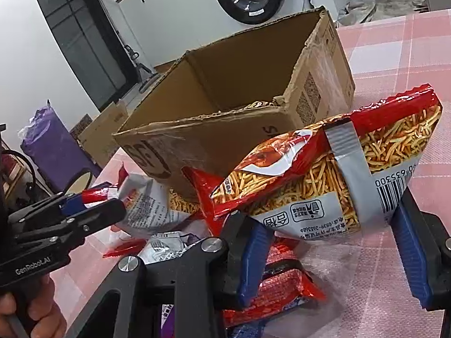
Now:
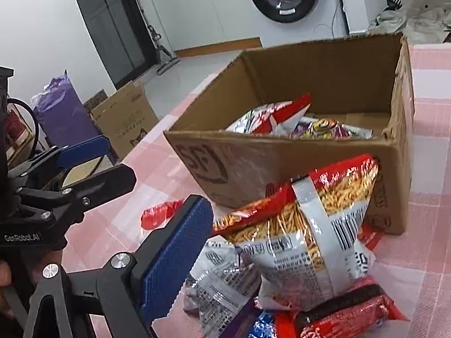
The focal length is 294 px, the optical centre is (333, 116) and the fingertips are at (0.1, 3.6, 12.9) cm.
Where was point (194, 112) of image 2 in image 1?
[141, 114]
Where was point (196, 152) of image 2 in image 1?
[140, 149]
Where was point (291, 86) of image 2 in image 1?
[232, 76]
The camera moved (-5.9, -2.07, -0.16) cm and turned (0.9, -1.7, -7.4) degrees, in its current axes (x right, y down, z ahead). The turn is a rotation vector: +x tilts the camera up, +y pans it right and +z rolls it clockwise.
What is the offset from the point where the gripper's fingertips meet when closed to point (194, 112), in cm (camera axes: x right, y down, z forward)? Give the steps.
In image 1: (141, 114)
Lens distortion: too large to triangulate
Depth by eye ~ 27.8 cm
Right of the camera ~ -14.2 cm
Down from the camera ~ -0.4 cm
From the fingertips = (right, down, depth) - fingertips = (-14.2, -0.4, 27.8) - (0.1, 3.6, 12.9) = (-14.3, -4.0, 14.9) cm
Between the fingers? no
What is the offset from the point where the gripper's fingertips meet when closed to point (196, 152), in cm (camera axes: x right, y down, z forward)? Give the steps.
In image 1: (140, 149)
Lens distortion: too large to triangulate
Depth by eye ~ 24.2 cm
Right of the camera ~ -12.2 cm
Down from the camera ~ 3.2 cm
From the fingertips = (right, down, depth) - fingertips = (-12.2, 3.2, 24.2) - (0.1, 3.6, 12.9) = (-12.3, -0.4, 11.3) cm
Between the fingers? no
